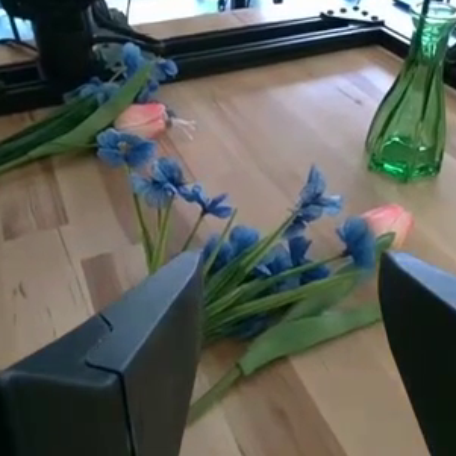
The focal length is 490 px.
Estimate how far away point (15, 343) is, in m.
0.267
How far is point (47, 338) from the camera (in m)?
0.270
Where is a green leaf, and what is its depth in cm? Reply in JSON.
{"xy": [297, 335], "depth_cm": 26.5}
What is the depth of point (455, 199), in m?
0.375
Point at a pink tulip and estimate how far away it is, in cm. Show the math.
Pixel: (388, 218)
Edge pixels: (377, 208), (405, 236)
Apparent size = √((405 − 377)² + (236 − 208)²) = 40 px
True size ≈ 2.5 cm
Distance from the camera = focal length × true size ÷ apparent size = 490 × 2.5 ÷ 40 = 30.6 cm
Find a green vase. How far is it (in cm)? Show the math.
Pixel: (405, 135)
Edge pixels: (399, 179), (429, 4)
Apparent size = √((429 − 399)² + (179 − 4)²) = 178 px
True size ≈ 13.2 cm
Distance from the camera = focal length × true size ÷ apparent size = 490 × 13.2 ÷ 178 = 36.3 cm
